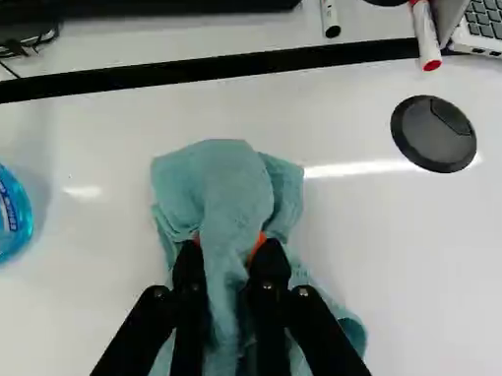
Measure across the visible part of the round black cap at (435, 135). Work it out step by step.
Physical size ~ 9.1 cm
Opposite edges: (402, 102), (466, 166)
Apparent size = sqrt((466 - 402)**2 + (166 - 102)**2) = 91 px
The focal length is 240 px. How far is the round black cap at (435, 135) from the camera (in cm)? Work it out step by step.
Distance from the camera = focal length * physical size / apparent size = 240 * 9.1 / 91 = 24.0 cm
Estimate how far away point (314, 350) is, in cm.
10.3
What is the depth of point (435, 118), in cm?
24.4
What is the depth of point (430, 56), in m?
0.247
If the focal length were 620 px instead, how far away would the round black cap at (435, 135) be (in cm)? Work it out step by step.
Distance from the camera = focal length * physical size / apparent size = 620 * 9.1 / 91 = 62.0 cm
